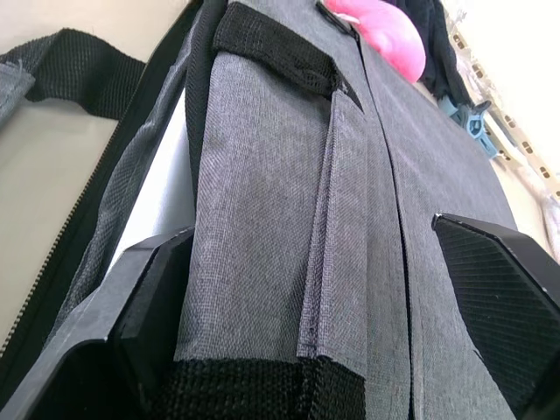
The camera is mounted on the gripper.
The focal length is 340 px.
**Question:** Compute the depth of the point at (451, 80) in camera coordinates. [centimetres]
**Answer:** Around 40.2 cm.

**Question:** How far apart are the point at (354, 329) and the point at (341, 390) in real space, point to point (centimetres)?
**Answer:** Around 1.6 cm.

**Question:** How far into the scene is the point at (341, 390), counting from the camera (centimetres)?
**Answer:** Around 6.8 cm.

